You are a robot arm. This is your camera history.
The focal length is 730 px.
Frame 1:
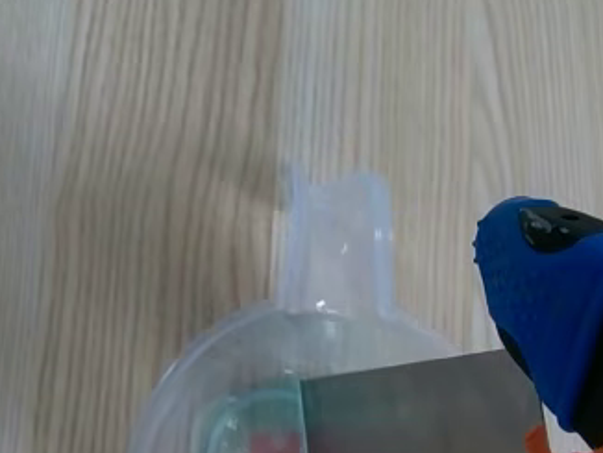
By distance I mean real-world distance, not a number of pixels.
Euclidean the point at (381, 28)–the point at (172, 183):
0.106 m
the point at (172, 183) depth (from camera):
0.271 m
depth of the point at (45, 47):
0.271 m
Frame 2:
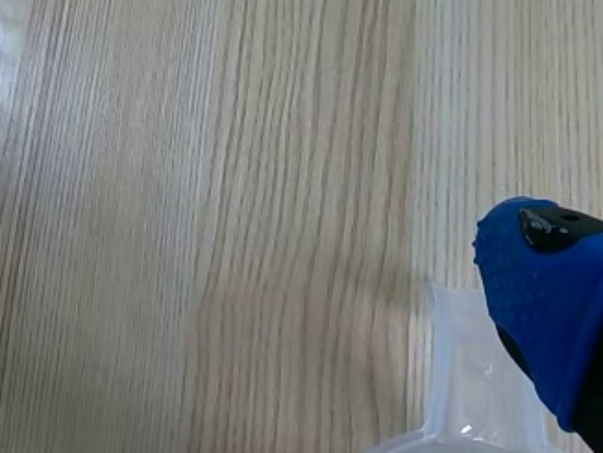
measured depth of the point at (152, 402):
0.271 m
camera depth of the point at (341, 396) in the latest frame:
0.273 m
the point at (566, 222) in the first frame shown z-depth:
0.100 m
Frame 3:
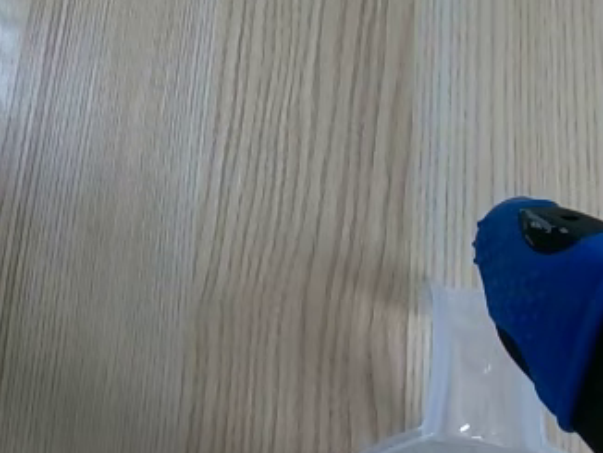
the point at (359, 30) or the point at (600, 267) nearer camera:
The point at (600, 267)
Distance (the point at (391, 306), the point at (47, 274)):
0.136 m
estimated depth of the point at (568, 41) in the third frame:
0.314 m
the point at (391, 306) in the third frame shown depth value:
0.283 m
